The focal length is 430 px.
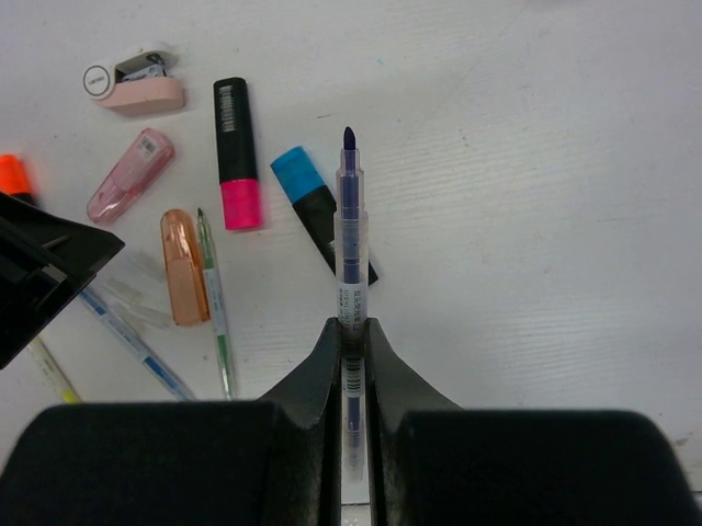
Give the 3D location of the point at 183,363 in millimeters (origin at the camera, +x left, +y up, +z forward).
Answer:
(132, -70, 323)

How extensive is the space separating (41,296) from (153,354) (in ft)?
0.486

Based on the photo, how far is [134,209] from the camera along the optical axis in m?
0.326

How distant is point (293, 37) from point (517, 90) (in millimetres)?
157

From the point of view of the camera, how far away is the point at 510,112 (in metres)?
0.278

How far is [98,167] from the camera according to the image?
0.330 meters

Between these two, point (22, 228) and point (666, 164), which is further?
point (666, 164)

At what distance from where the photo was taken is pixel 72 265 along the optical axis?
220 millimetres

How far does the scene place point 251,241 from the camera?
31.1 cm

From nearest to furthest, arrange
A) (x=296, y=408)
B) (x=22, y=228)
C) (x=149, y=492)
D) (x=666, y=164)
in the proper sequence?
(x=149, y=492) < (x=296, y=408) < (x=22, y=228) < (x=666, y=164)

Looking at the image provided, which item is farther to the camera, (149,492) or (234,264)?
(234,264)

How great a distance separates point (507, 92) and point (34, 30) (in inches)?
14.32

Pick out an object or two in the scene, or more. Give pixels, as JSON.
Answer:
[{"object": "blue pen", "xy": [349, 219]}]

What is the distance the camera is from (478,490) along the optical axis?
1.21 inches

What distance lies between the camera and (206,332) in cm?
32.0

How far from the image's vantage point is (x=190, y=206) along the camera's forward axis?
31.8cm

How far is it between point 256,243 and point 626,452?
0.295 m

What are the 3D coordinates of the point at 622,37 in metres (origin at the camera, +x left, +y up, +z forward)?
(-0.163, 0.144, 0.265)
